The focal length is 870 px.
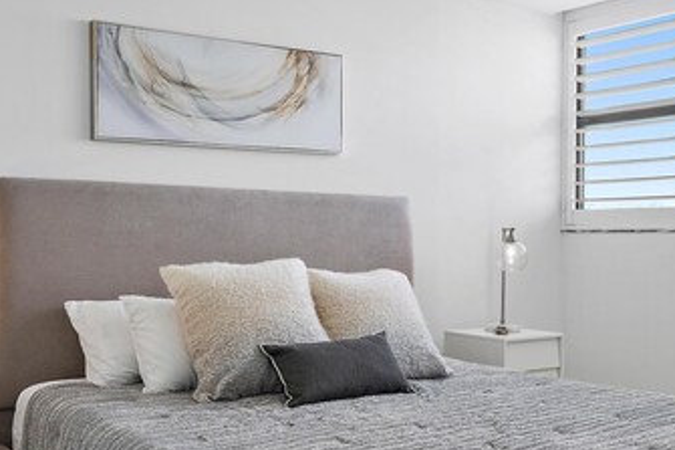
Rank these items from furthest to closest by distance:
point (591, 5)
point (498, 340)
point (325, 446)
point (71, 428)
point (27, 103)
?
point (591, 5) > point (498, 340) > point (27, 103) > point (71, 428) > point (325, 446)

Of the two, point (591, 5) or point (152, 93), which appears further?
point (591, 5)

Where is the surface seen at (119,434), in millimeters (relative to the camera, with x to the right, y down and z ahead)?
(-606, 583, 2389)

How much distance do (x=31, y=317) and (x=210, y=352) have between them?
773 mm

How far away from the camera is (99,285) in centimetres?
338

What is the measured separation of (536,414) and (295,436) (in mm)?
785

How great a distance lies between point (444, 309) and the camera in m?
4.63

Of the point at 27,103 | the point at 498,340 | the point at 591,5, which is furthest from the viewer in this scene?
the point at 591,5

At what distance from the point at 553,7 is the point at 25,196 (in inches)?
124

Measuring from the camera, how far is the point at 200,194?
365 centimetres

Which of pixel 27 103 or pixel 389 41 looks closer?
pixel 27 103

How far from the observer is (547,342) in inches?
170

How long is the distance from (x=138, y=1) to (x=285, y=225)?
1125 mm

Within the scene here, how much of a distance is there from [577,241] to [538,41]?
1.16m

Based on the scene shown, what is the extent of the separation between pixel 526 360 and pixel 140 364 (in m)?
2.01

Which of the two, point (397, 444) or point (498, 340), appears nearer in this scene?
point (397, 444)

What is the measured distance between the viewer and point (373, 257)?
164 inches

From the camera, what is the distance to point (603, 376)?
191 inches

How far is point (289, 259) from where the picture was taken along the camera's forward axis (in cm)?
360

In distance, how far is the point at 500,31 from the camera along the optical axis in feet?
16.1

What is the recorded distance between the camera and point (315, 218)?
398cm

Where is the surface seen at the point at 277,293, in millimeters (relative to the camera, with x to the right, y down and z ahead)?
(-219, 249, 3142)

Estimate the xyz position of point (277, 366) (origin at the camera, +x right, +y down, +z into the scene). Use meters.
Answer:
(-0.20, 0.47, 2.90)
